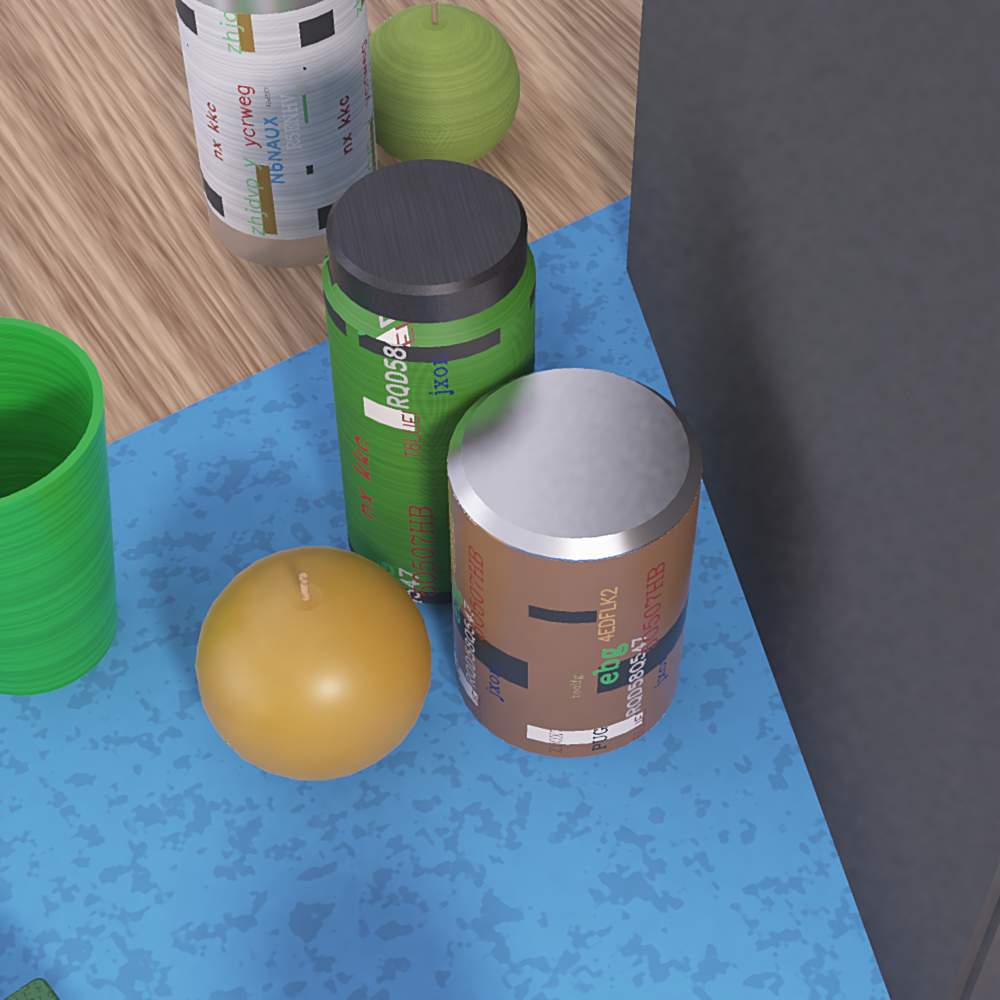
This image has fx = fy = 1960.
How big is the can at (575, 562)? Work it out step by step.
Physical size ≈ 12.6 cm
Edge pixels: (575, 368), (575, 758)
Size in pixels = 758 - 368 = 390 px
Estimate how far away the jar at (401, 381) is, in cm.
61.6
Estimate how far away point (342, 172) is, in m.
0.752
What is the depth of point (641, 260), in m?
0.745
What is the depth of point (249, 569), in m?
0.604
